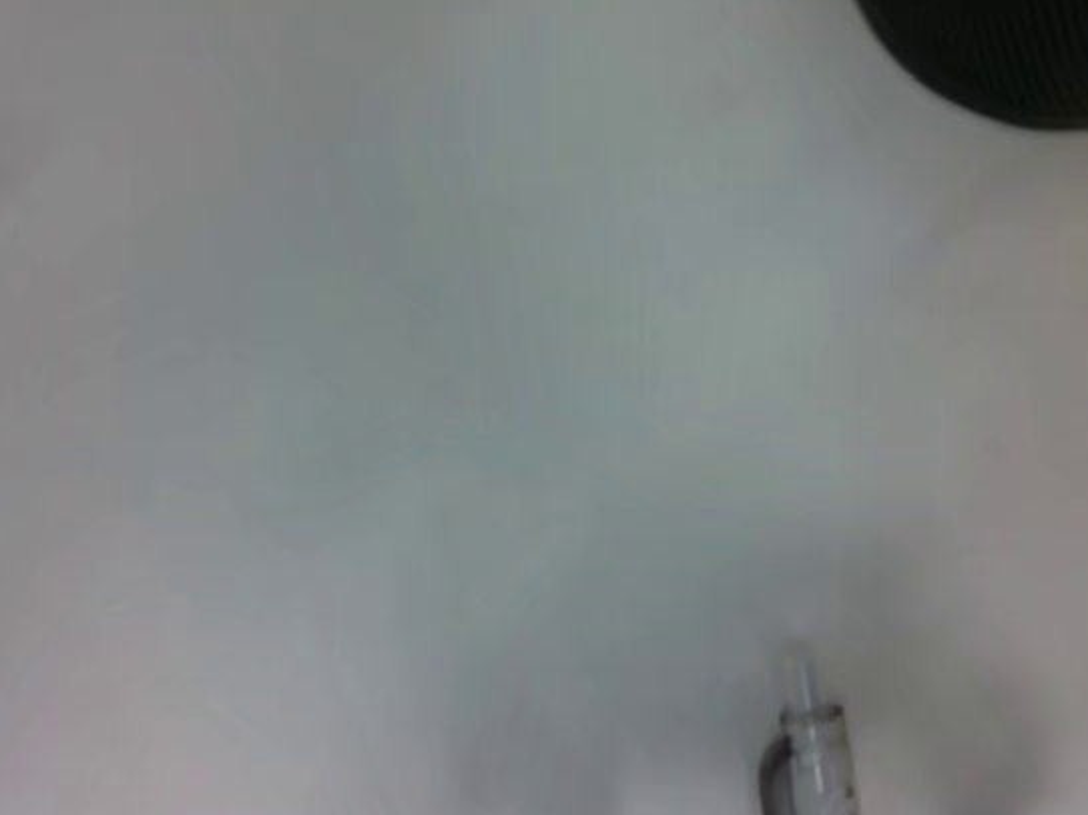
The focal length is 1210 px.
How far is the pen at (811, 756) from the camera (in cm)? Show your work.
Actual size: about 1.5 cm
Edges: (760, 765), (849, 751)
Apparent size = sqrt((849 - 760)^2 + (765 - 751)^2) = 90 px
Distance = focal length * actual size / apparent size = 1210 * 1.5 / 90 = 20.2 cm
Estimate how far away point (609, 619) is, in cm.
21.7
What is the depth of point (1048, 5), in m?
0.190
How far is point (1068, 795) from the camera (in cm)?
21.1
